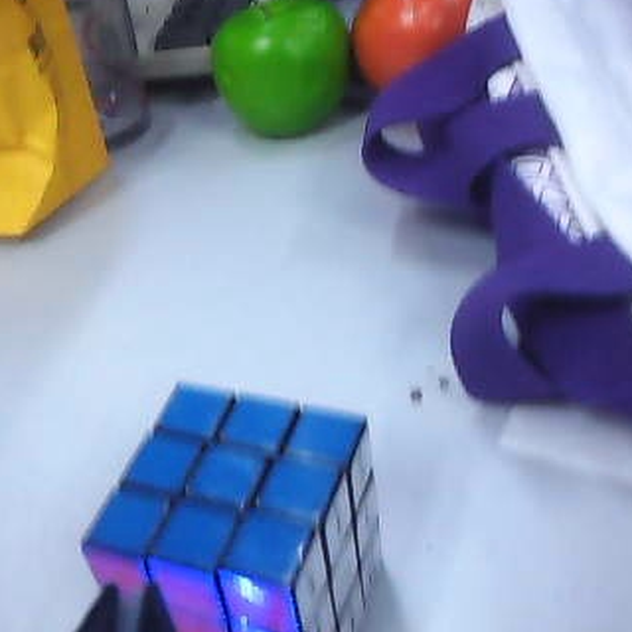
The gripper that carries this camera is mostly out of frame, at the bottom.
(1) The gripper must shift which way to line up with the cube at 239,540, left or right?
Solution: Right, judging by the image.
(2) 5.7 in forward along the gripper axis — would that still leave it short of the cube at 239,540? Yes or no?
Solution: No
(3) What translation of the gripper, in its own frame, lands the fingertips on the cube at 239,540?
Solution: Shift 0.5 in right, 3.5 in down and 3.3 in forward.
